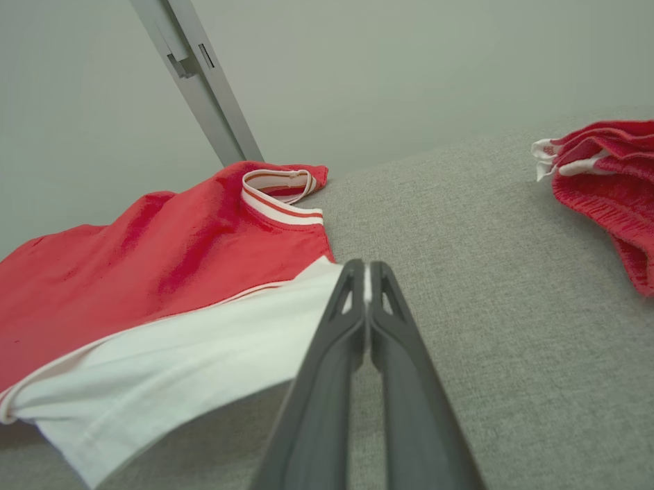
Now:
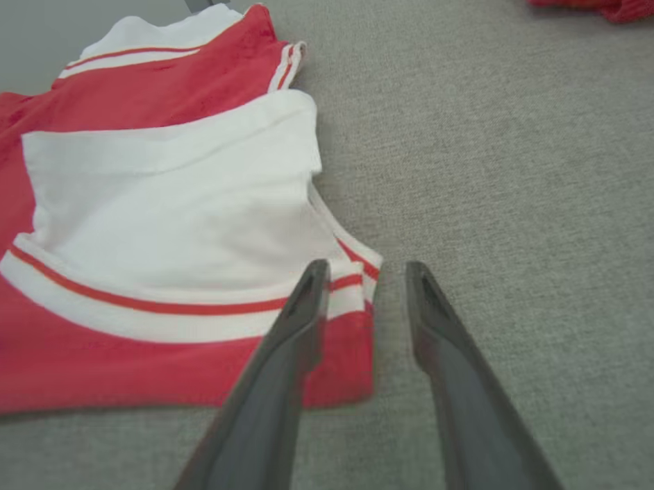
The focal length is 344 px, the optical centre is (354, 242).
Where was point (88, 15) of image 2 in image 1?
[133, 180]
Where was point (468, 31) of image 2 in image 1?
[566, 327]
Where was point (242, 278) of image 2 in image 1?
out of view
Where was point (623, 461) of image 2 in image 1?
out of view
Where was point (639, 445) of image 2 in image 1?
out of view
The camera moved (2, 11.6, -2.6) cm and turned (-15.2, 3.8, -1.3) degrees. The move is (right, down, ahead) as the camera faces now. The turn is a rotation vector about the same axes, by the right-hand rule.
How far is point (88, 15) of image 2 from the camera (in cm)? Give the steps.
In image 1: (133, 180)
Lens distortion: too large to triangulate
Depth by eye ≈ 57.9 cm
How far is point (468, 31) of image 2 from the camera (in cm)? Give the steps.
In image 1: (566, 327)
Lens distortion: small
With the camera's turn undone = (566, 327) rotated by (15.2, -3.8, 1.3) degrees = (529, 237)
Shift in y = 237 - 31 = 206 px
Pixels from centre = 237 - 242 = -5 px
Depth = (focal length · move down - pixels from centre · move ahead) / shift = (344 · 11.6 - (-5) · (-2.6)) / 206 = (3990.4 - 13) / 206 = 3977.4 / 206 = 19.3 cm
